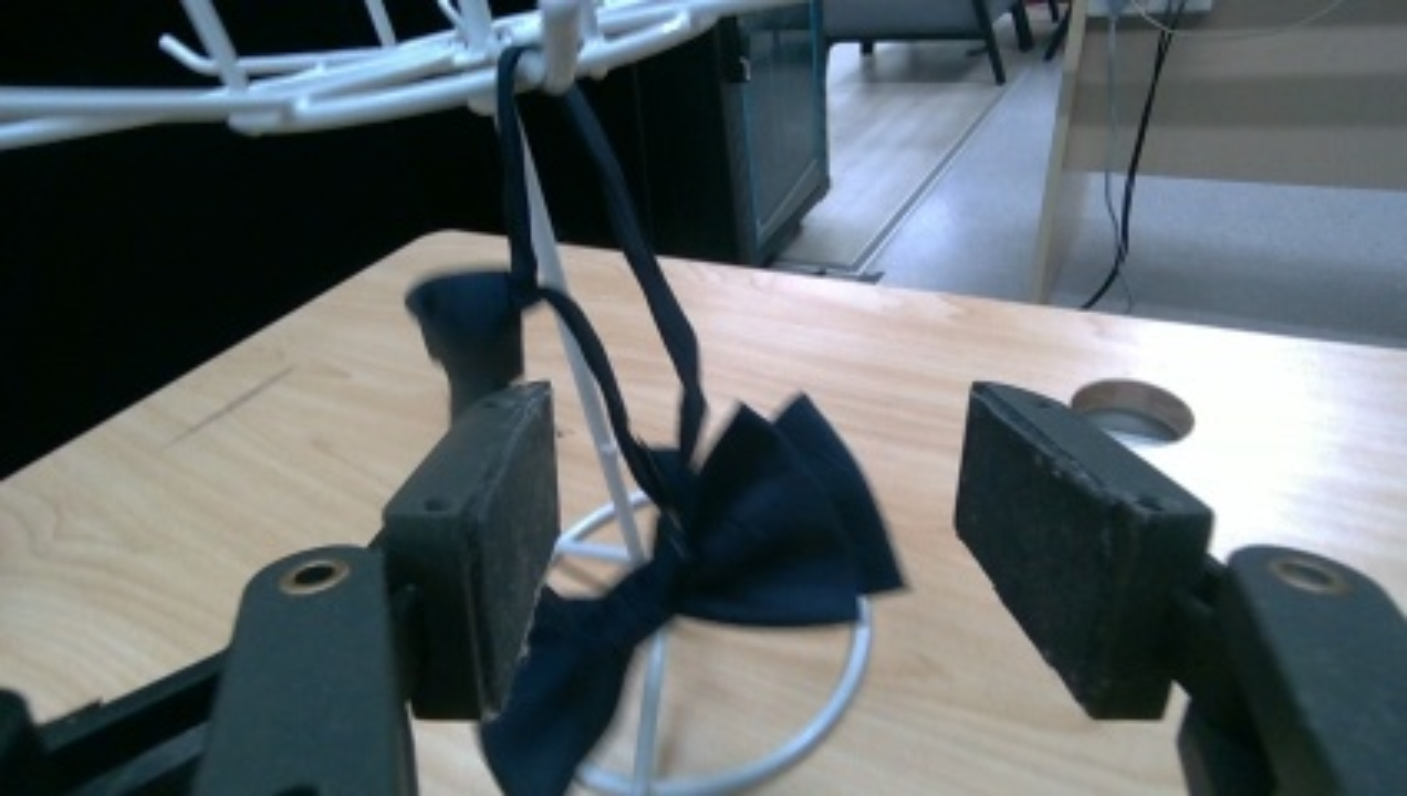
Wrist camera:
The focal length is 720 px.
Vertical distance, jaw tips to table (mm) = 153
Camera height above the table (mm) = 227
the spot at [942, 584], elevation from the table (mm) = 0
